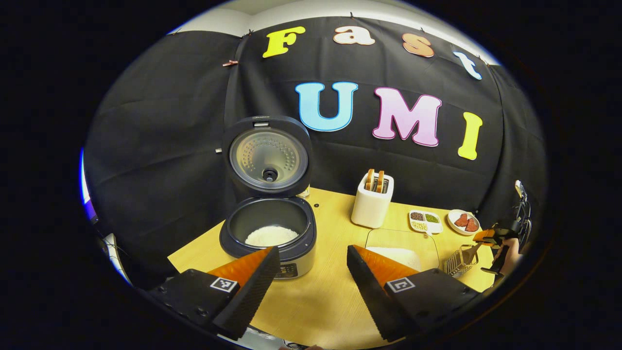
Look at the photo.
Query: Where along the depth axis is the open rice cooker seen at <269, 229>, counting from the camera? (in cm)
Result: The depth is 44.5 cm.
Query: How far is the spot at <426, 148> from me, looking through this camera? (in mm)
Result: Close to 589 mm.
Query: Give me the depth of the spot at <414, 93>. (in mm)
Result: Roughly 503 mm.
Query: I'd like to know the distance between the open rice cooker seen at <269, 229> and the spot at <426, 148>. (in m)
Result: Somewhere around 0.774 m.
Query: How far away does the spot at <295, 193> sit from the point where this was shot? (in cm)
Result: About 45.1 cm from the camera.
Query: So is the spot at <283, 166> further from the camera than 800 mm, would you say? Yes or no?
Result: No
